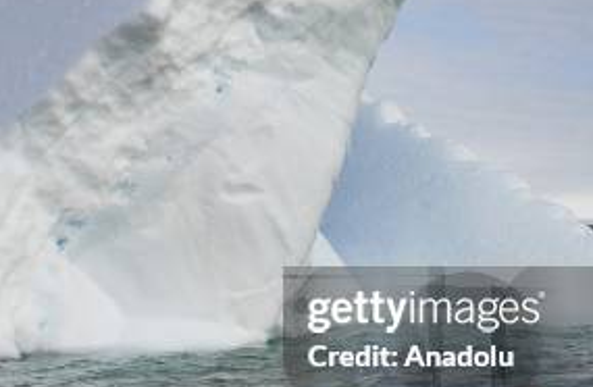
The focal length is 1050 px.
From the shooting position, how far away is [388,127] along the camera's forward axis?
23.8 m

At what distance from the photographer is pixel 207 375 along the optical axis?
1320 cm

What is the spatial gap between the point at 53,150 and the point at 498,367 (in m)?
7.29

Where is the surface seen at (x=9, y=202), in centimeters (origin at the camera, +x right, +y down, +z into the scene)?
(-412, 13, 1475)

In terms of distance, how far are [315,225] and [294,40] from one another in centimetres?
328

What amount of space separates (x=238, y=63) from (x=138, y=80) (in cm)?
233

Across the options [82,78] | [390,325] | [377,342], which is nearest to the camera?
[82,78]

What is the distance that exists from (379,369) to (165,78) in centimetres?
563

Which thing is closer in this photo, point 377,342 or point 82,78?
point 82,78

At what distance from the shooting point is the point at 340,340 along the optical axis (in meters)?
18.8

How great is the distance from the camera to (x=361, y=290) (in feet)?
71.0

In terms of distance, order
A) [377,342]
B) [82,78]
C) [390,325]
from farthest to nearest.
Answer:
[390,325] → [377,342] → [82,78]

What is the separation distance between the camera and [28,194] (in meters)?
15.1

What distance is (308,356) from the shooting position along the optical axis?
52.0ft

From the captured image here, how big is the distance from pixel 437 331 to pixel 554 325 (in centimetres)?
253

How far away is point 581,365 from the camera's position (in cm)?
1450

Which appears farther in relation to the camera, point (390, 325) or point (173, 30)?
point (390, 325)

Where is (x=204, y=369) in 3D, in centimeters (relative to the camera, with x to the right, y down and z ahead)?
(-121, 232, 1384)

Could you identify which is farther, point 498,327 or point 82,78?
point 498,327

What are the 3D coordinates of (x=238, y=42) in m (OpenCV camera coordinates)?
(-0.99, -2.55, 17.72)

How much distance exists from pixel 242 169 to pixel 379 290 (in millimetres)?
5485

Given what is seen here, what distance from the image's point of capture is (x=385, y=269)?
70.7ft

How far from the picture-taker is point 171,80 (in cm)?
1666
